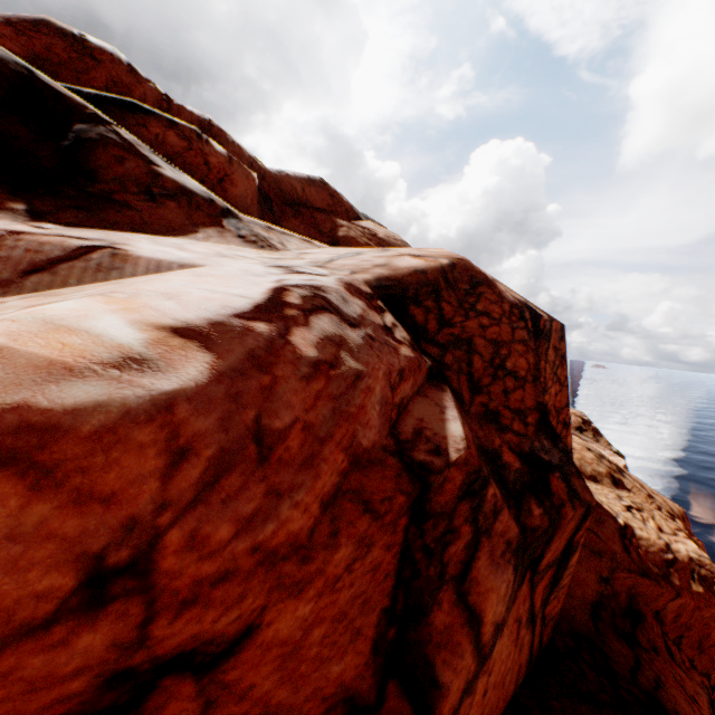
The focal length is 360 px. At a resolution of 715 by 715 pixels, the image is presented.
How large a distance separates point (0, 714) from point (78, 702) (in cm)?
40

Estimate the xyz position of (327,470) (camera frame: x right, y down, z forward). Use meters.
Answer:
(-0.29, 1.10, 3.48)

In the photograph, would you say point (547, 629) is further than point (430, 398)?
Yes

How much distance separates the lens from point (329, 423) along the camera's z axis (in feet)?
11.3

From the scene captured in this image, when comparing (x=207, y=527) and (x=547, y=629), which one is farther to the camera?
(x=547, y=629)

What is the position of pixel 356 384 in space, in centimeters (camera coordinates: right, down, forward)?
(-1, 29, 381)

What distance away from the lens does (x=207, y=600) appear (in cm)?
250

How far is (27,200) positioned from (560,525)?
11390 millimetres

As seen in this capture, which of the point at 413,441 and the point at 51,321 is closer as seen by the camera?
the point at 51,321

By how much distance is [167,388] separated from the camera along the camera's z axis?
2.05 meters

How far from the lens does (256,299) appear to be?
3.92 meters

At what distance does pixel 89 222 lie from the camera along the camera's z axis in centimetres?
735

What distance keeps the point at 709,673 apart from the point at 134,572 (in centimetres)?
1509

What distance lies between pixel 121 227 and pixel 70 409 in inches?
293

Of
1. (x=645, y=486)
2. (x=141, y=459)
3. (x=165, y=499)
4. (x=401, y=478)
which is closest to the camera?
(x=141, y=459)

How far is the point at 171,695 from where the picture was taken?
8.50 feet

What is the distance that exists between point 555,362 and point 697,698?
8789 millimetres

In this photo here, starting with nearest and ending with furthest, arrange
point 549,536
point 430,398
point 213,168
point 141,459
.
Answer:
point 141,459 < point 430,398 < point 549,536 < point 213,168

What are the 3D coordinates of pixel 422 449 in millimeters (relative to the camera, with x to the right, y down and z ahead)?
(801, 1130, 4383)

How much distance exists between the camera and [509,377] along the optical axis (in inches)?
256

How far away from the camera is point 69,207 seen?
7438 mm

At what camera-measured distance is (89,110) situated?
9.71m

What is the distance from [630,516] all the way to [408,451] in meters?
12.0
